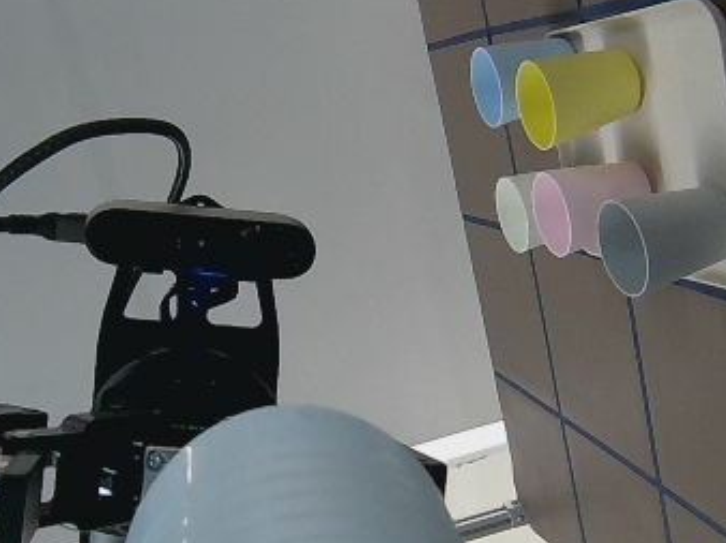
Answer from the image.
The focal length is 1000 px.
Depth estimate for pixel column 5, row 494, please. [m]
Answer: ~0.340 m.
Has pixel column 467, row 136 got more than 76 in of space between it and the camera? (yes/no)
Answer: No.
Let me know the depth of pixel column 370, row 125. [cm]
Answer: ~221.7 cm.
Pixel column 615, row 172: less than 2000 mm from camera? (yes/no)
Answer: Yes.
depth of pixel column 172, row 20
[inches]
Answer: ~81.8 in.
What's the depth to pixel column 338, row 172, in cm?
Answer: ~222.8 cm.
